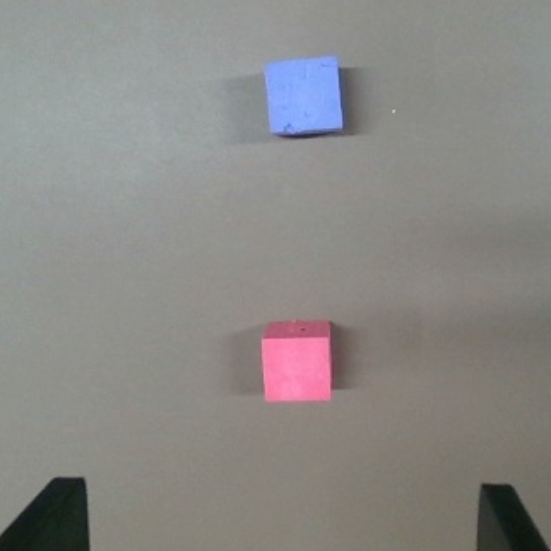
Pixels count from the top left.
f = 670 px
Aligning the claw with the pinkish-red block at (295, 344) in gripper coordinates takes 1.7 cm left and 4.1 cm down.
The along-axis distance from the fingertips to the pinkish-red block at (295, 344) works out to 42.6 cm.
